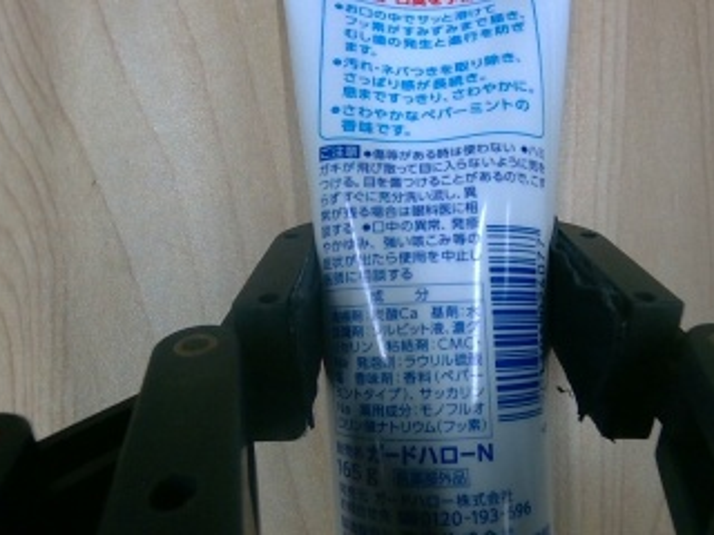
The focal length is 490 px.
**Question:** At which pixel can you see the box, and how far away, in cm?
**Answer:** Not found.

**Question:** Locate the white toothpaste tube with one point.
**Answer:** x=431, y=224

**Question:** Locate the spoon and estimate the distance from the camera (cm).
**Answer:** Spoon not found.

